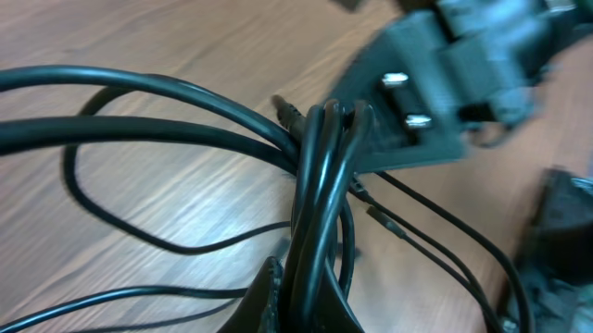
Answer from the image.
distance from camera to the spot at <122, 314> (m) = 0.27
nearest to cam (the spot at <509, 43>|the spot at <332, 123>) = spot at <332, 123>
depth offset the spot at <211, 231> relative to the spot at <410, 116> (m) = 0.18
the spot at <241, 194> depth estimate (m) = 0.34
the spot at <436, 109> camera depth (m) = 0.13
